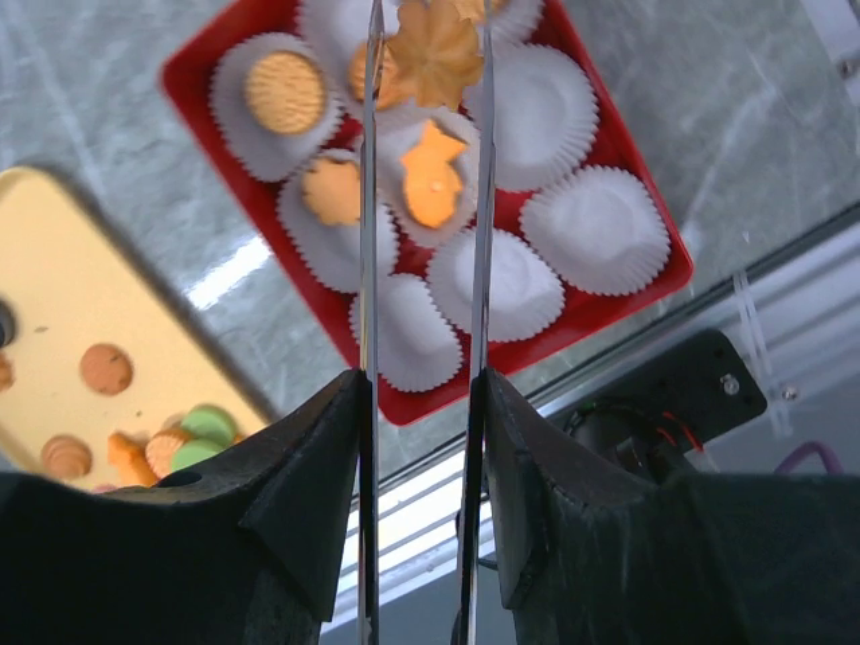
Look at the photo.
Which way should the orange cookie at 67,457 be pushed to move it toward the middle of the photo, right or left?
[1] right
[2] left

[1]

After a vertical cut through the gripper's center, which piece, right or left, should I keep to get rid of the orange-brown cookie at 105,366?
[1] right
[2] left

[1]

Between saying the yellow tray at 75,296 is on the photo's right and saying it is on the photo's left, which is accurate, the first or the second?
[1] the second
[2] the first

[1]

Someone directly in front of the camera, looking back at it, wants to face the orange-brown cookie at 105,366. Should they turn right or left?
[1] left
[2] right

[2]

